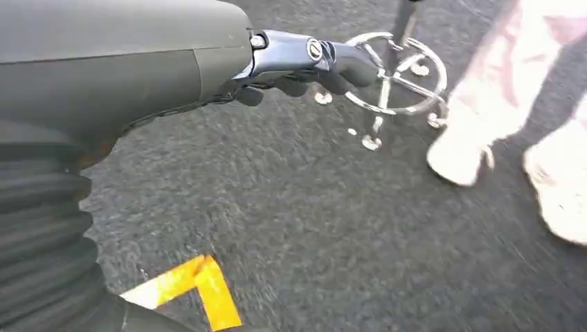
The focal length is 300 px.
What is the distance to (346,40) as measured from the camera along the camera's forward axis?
4.198ft

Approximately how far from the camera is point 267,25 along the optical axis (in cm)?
128.3

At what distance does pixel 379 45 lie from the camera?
1.258m

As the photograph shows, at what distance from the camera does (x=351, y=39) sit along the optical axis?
128.7 cm

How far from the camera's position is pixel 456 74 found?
1.238 m
